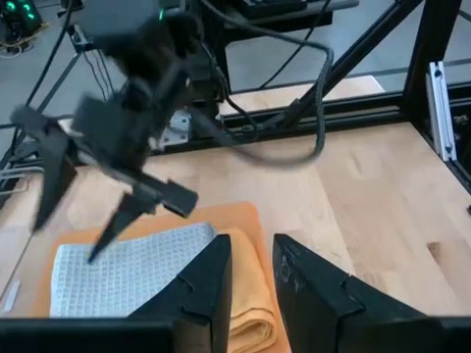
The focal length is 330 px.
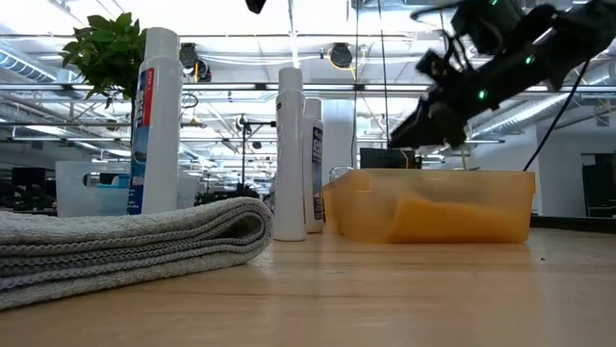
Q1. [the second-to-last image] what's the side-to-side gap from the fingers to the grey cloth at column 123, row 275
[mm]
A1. left: 109

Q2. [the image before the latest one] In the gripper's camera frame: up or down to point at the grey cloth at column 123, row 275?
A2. down

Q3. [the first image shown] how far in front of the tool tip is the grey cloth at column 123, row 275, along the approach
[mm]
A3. 191

